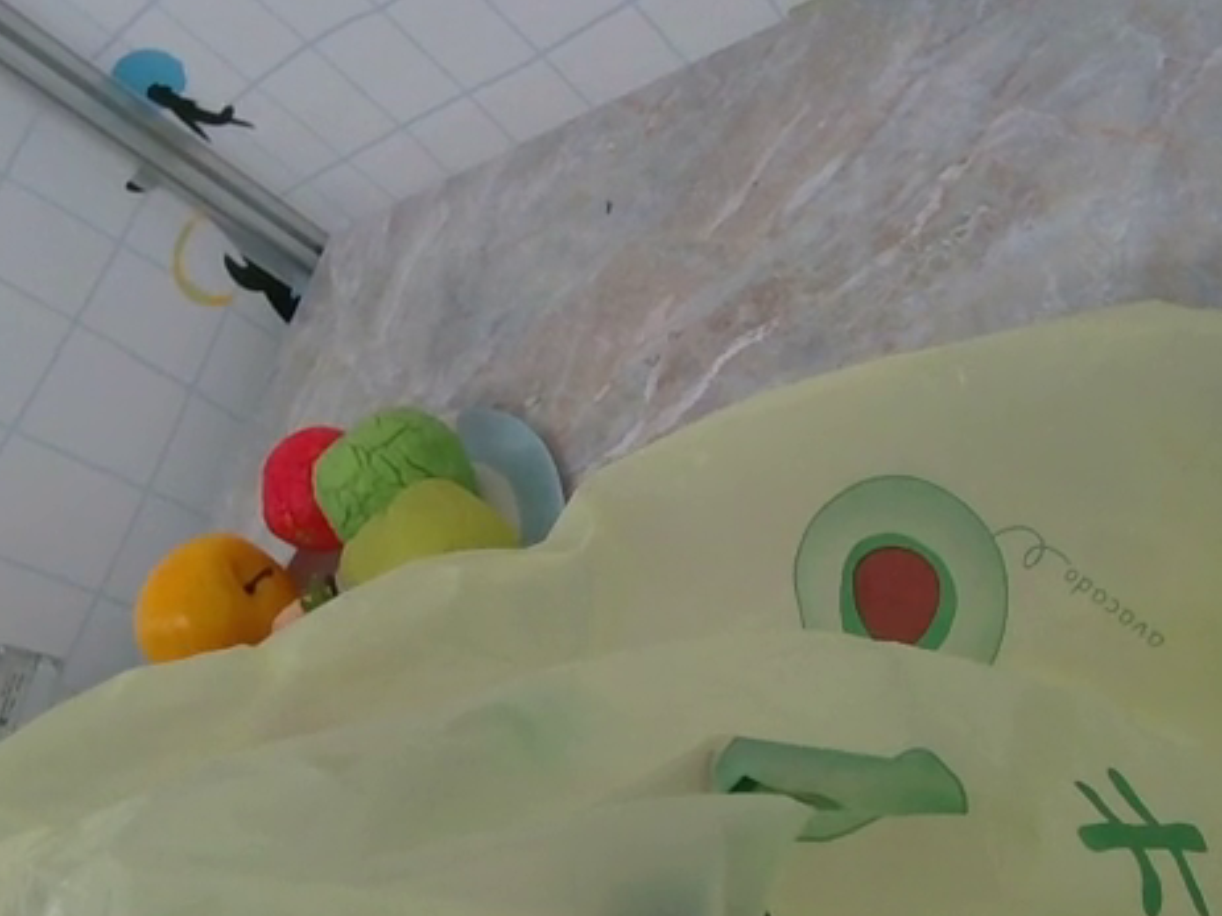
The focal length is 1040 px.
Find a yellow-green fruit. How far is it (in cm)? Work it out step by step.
Position in the image: (434, 516)
Opposite edges: (349, 542), (493, 508)
Size in pixels = √((493 − 349)² + (542 − 508)²) = 148 px
True size ≈ 6.0 cm
Depth = focal length × true size / size in pixels = 1040 × 6.0 / 148 = 42.2 cm
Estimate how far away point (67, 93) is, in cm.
72.4
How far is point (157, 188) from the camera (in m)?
0.789
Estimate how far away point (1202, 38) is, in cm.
33.9
